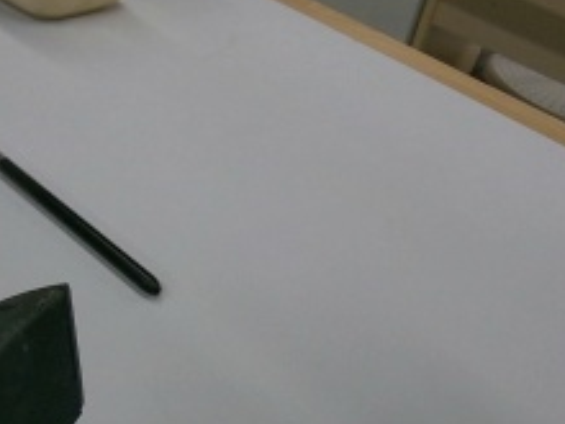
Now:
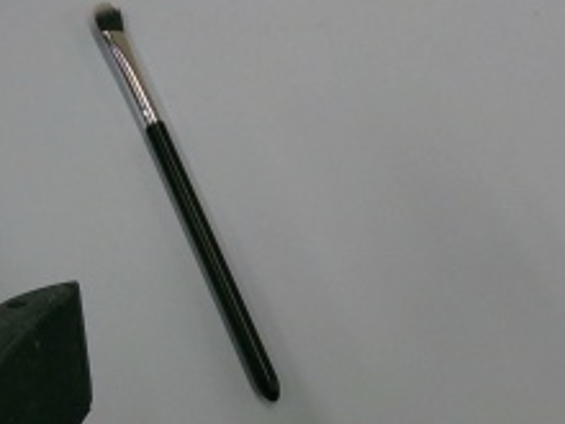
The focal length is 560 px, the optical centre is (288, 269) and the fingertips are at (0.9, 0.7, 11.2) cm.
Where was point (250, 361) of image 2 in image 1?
[129, 273]
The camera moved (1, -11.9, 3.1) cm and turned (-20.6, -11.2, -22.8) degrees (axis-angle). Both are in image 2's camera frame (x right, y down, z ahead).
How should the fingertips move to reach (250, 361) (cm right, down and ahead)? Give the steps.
Match in image 1: (129, 273)
Lens distortion: small
Without the rotation = (129, 273) rotated by (20.6, 11.2, 22.8) degrees = (285, 27)
Parallax in y = 27 - 361 = -334 px
Pixels from centre = 27 - 269 = -242 px
Depth = (focal length × move down - pixels from centre × move ahead) / parallax = (560 × (-11.9) - (-242) × 3.1) / (-334) = (-6664 - (-750.2)) / (-334) = -5913.8 / (-334) = 17.7 cm
Right of the camera = (x - centre x) × depth / focal length = (250 - 288) × 17.7 / 560 = -1.2 cm
Down from the camera = (y - centre y) × depth / focal length = (361 - 269) × 17.7 / 560 = 2.9 cm
Offset = (right, down, depth) - fingertips = (-1.2, 2.9, 17.7) - (0.9, 0.7, 11.2) = (-2.1, 2.2, 6.5) cm
Between the fingers? no
